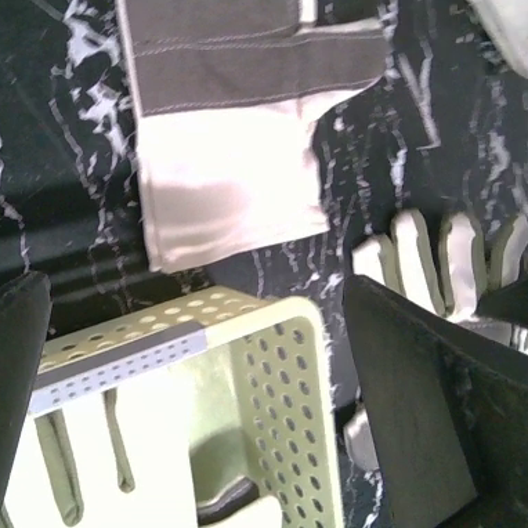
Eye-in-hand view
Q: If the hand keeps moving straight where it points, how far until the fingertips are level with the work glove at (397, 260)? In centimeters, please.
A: 15.4
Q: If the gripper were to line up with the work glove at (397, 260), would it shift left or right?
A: right
